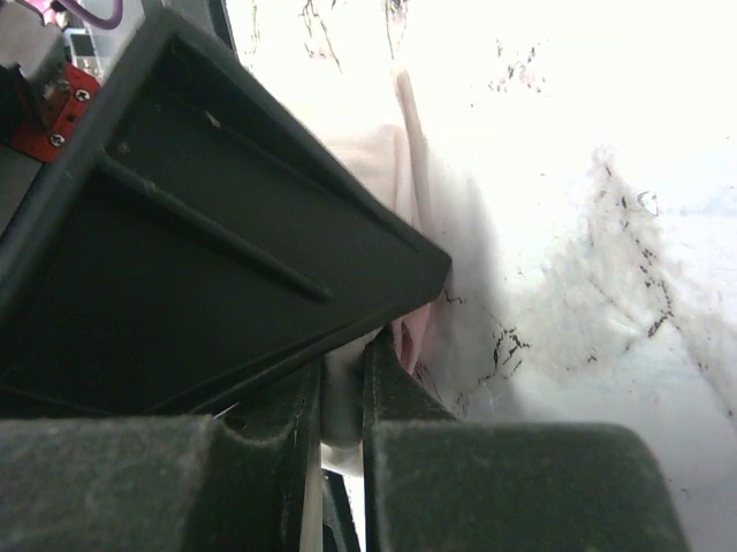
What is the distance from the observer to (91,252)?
0.07m

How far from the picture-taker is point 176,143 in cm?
7.3

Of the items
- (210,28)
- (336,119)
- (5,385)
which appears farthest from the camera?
(210,28)

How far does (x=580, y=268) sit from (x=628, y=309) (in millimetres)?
11

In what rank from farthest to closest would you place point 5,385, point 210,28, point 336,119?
1. point 210,28
2. point 336,119
3. point 5,385

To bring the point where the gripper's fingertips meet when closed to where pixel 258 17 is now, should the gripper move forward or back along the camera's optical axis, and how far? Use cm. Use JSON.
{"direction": "forward", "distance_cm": 2.8}

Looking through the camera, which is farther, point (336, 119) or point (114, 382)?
point (336, 119)

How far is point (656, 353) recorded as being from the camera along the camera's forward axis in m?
0.08

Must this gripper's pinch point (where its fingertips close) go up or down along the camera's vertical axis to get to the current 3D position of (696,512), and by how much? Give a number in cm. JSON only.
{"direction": "down", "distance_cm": 2.1}

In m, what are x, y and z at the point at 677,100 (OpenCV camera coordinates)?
(0.045, -0.026, 0.065)

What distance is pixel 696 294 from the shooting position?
6.9 centimetres

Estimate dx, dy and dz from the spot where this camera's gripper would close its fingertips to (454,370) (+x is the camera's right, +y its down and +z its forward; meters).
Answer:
(0.029, 0.006, -0.025)

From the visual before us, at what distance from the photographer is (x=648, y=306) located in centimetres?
7.6

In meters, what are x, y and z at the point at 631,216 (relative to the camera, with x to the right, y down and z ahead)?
(0.043, -0.010, 0.074)

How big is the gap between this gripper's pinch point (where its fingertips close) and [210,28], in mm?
189

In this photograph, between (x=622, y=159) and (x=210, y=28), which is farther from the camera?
(x=210, y=28)

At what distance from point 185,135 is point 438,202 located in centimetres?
6.2

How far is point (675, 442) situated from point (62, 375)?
10.0 centimetres

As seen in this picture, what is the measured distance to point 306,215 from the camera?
8.8 cm

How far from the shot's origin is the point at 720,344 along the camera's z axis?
68 mm

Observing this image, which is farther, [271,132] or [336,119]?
[336,119]

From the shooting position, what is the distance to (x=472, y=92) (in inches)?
3.79

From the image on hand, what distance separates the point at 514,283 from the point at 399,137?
0.149 feet

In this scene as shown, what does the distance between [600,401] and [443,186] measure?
0.06 m

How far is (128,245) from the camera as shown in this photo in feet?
0.23

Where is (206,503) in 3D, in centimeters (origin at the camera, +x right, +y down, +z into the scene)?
(-1.2, 1.6, 3.1)

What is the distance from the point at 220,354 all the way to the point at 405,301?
0.04m
